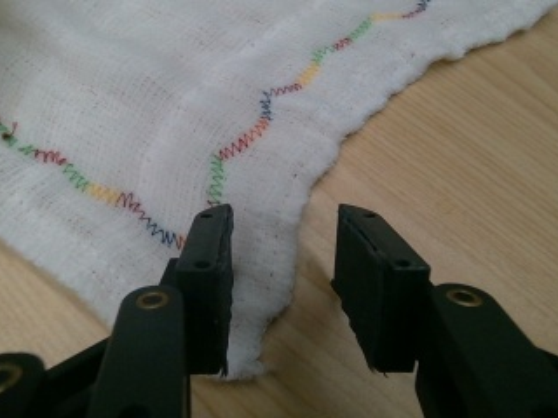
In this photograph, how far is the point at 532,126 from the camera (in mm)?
154

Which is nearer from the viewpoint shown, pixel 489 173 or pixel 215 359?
pixel 215 359

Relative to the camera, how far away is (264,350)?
103mm

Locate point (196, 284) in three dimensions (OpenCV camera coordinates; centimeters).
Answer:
(-1.5, 1.4, 6.8)

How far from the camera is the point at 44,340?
0.096 metres

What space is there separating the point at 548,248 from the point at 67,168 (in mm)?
153

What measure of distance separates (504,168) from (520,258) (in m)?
0.035

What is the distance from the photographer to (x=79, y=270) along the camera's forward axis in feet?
0.288

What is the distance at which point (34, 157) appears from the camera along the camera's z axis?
0.099 meters

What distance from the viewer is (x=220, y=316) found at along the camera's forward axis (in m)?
0.071

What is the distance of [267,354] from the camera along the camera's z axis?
4.08 inches

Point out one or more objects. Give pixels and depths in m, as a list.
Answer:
- cloth [126, 112]: 0.114 m

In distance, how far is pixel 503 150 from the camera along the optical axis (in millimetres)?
147

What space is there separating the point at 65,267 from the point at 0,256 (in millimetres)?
32

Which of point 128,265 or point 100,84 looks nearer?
point 128,265

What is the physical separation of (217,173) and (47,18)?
8.3 cm

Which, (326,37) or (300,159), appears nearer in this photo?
(300,159)

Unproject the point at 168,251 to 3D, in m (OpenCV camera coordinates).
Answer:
(-0.028, 0.011, 0.093)
